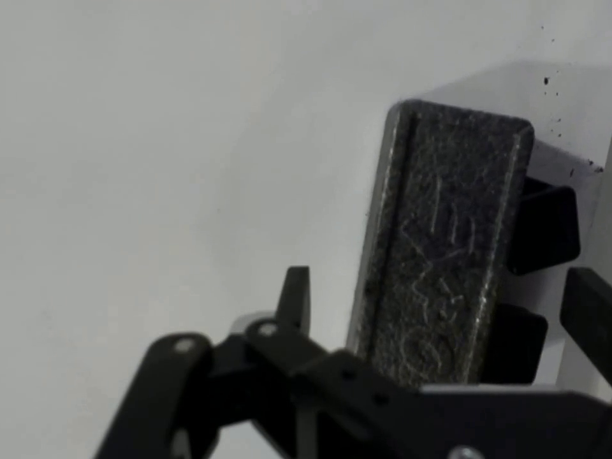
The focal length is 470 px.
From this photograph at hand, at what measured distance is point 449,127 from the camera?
6.39 inches

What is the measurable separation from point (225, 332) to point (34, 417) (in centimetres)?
8.0

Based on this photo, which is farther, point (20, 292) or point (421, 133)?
point (20, 292)

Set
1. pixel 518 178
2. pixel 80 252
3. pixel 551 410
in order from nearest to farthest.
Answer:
pixel 551 410 → pixel 518 178 → pixel 80 252

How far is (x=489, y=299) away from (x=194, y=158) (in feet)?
0.401

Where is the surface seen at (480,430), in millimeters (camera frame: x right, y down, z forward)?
(30, 35, 78)

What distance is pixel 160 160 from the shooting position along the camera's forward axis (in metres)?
0.180

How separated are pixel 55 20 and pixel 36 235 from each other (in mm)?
76

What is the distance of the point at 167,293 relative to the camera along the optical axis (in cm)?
19.1

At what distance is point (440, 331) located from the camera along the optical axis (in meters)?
0.170

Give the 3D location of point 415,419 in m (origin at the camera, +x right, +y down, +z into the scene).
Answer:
(0.018, 0.031, 0.076)

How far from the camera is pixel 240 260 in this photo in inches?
7.54

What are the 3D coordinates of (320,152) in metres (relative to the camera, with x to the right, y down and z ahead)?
(0.006, -0.031, 0.187)

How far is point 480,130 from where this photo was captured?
0.160 m

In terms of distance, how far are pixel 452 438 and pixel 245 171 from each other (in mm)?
135

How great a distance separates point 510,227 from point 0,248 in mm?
185

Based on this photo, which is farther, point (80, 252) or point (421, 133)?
point (80, 252)

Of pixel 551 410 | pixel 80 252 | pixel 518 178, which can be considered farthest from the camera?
pixel 80 252

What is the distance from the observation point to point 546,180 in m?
0.204

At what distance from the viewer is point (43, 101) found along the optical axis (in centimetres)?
17.2

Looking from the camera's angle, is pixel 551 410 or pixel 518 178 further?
pixel 518 178

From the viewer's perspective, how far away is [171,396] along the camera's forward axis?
93 millimetres

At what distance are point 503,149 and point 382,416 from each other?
118 mm
